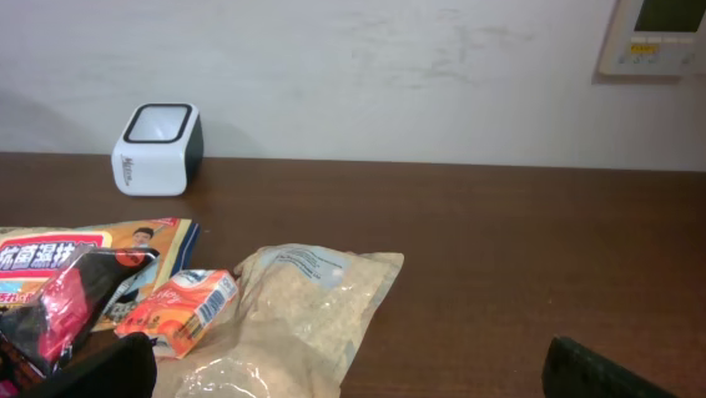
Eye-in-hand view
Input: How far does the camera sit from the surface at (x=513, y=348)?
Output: 31.1 cm
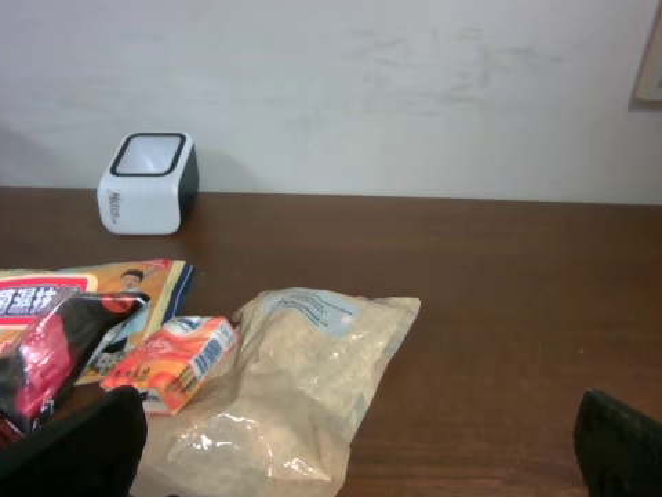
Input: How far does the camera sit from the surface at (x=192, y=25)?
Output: 53.9 cm
